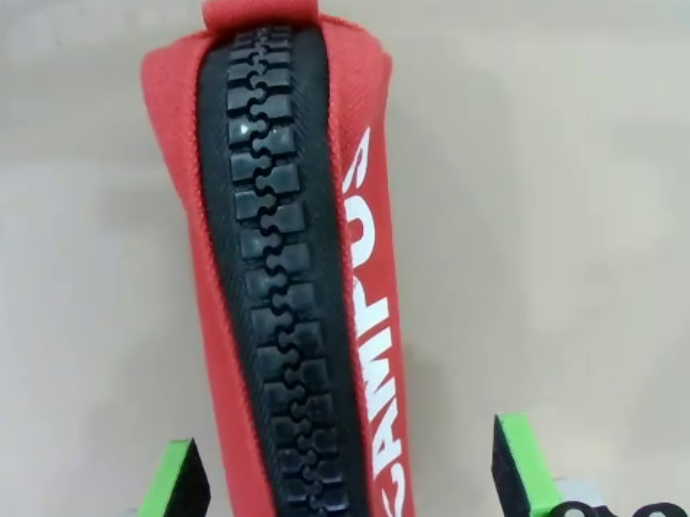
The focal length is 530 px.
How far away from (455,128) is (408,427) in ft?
0.432

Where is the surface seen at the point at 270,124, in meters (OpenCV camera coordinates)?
(-0.015, -0.028, 0.107)

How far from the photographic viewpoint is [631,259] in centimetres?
23.5

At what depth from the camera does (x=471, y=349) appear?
0.227 m

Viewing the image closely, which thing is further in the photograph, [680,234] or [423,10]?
[680,234]

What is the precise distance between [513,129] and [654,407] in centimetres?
17.2

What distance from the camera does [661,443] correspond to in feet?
0.841

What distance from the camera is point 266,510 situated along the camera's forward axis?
0.403ft

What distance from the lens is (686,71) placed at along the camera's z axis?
0.228 meters

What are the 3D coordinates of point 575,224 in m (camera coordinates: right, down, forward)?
(0.106, -0.017, 0.228)

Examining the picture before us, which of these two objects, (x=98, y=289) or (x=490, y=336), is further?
(x=490, y=336)

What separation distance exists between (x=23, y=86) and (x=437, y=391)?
0.729ft

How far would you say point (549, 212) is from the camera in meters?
0.225

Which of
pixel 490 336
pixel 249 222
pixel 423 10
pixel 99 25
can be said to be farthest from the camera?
pixel 490 336

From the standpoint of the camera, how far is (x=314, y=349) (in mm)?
110

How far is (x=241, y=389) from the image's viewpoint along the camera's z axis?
115 millimetres

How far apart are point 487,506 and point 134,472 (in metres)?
0.174

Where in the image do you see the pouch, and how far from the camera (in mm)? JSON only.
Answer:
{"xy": [294, 312], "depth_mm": 109}
